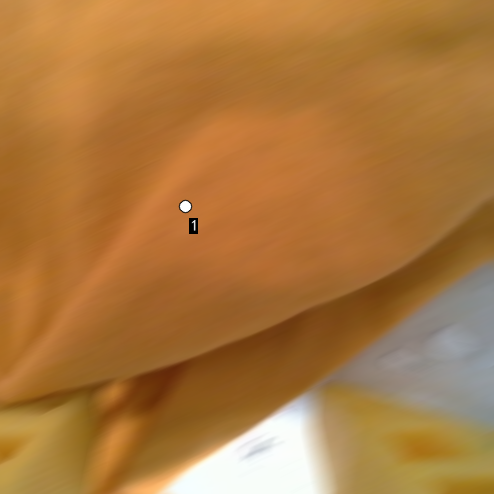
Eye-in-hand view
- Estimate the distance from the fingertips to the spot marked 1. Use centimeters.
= 4.7
